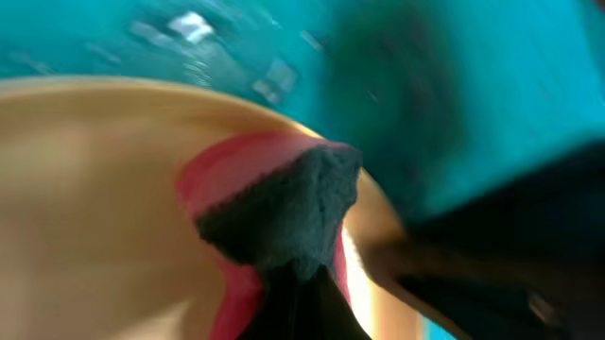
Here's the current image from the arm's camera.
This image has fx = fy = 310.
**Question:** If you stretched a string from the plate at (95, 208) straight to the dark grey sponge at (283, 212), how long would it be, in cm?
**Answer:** The distance is about 5.1cm.

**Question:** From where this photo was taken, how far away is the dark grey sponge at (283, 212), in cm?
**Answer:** 8.6cm, roughly.

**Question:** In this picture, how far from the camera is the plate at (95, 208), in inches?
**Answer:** About 3.3in from the camera.

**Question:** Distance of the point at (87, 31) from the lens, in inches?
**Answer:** I'd say 3.2in.

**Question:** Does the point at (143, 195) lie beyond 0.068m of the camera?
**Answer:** yes

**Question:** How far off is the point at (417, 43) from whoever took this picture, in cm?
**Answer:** The depth is 12.0cm.

